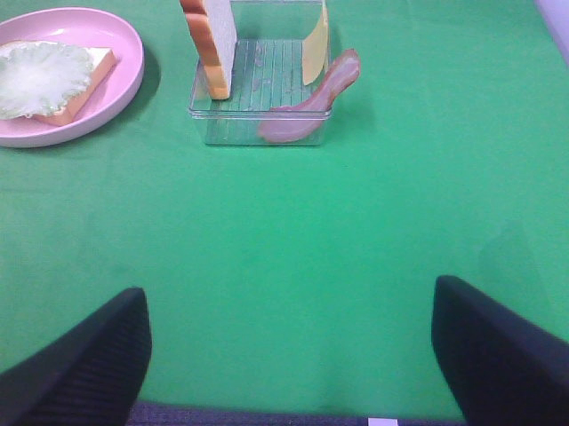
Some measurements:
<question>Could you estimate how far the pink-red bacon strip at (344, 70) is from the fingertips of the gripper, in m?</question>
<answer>0.299</answer>
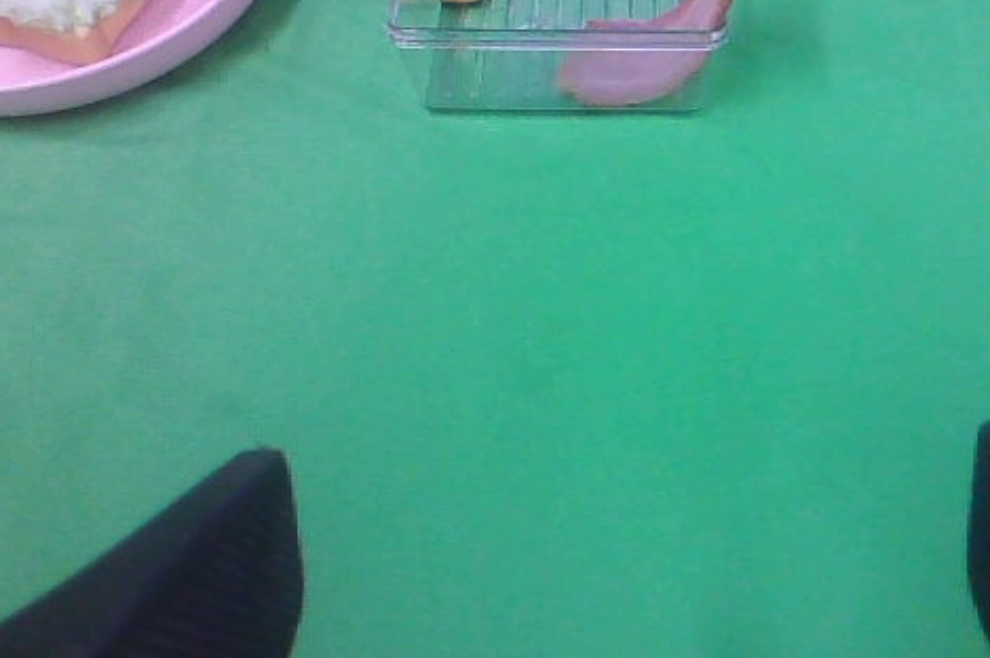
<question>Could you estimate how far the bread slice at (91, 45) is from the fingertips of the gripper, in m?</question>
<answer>0.394</answer>
